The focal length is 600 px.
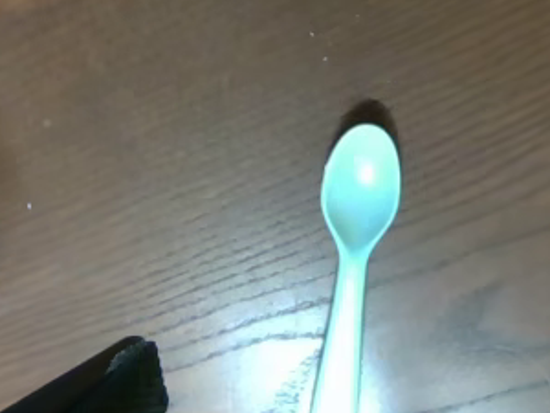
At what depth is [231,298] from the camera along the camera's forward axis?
0.276m

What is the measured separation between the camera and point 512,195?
0.810 feet

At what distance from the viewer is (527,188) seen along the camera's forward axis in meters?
0.245

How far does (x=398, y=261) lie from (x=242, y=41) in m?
0.116

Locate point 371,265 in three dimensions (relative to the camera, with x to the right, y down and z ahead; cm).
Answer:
(4.4, 2.6, 26.3)

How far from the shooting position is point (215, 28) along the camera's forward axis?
0.246 meters

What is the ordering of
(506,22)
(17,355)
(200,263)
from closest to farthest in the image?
(506,22), (200,263), (17,355)

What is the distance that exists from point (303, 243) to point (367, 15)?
10.1cm

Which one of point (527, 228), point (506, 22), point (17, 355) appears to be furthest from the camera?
point (17, 355)

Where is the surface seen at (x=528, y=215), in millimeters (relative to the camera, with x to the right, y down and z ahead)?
(111, 4, 248)

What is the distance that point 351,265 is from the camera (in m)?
0.256

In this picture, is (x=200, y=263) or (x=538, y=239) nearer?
(x=538, y=239)

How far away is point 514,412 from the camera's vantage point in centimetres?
27.3

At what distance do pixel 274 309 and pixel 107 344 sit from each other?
7.9cm

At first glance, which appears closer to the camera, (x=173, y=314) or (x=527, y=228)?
(x=527, y=228)

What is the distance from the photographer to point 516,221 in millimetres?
249

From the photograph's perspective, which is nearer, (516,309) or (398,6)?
(398,6)

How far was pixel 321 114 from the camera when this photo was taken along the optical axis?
24.9 cm

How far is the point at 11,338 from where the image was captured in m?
0.295

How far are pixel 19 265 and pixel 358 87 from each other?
0.557 feet

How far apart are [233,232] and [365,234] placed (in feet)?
0.193

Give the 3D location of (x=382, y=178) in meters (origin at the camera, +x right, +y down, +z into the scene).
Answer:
(0.045, -0.011, 0.242)
